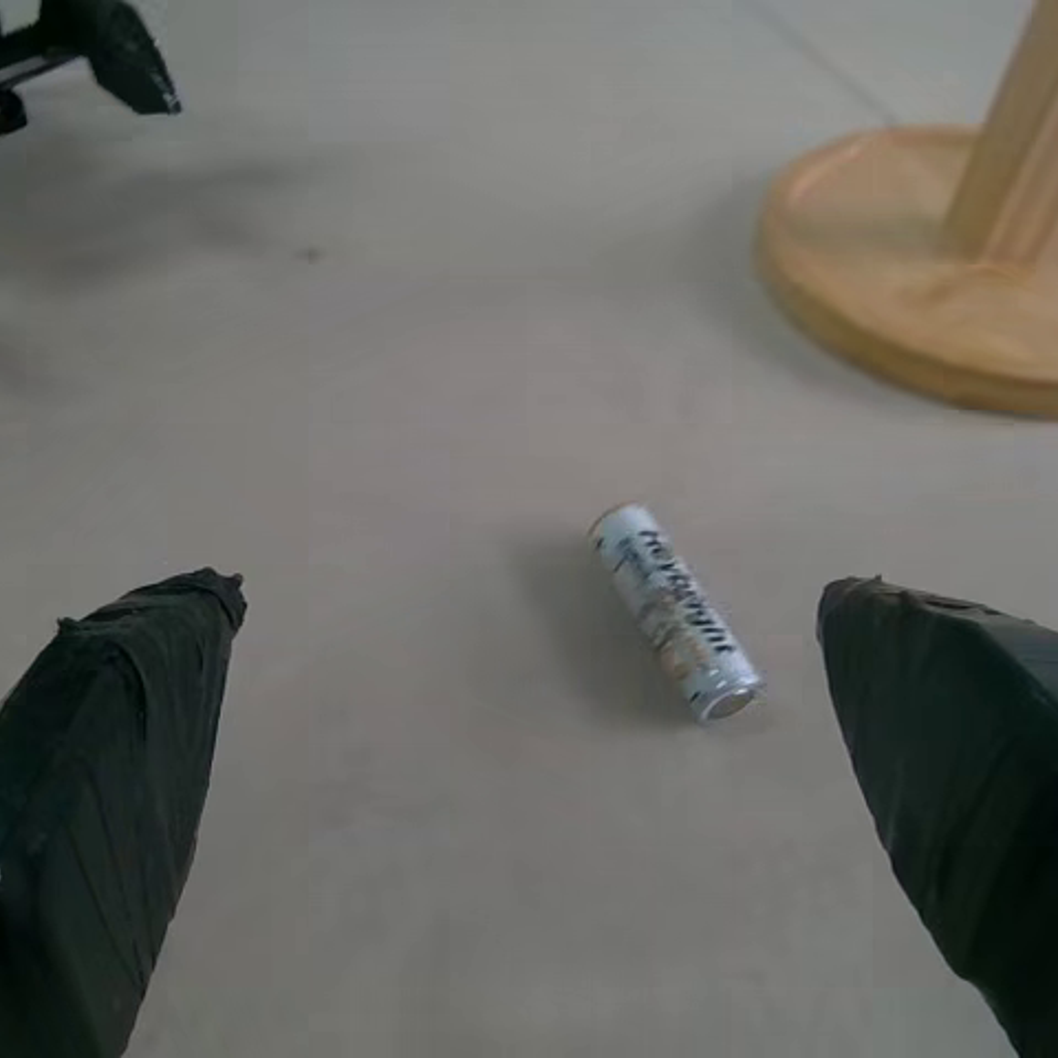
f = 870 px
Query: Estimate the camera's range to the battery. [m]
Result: roughly 0.17 m
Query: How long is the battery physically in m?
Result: roughly 0.05 m
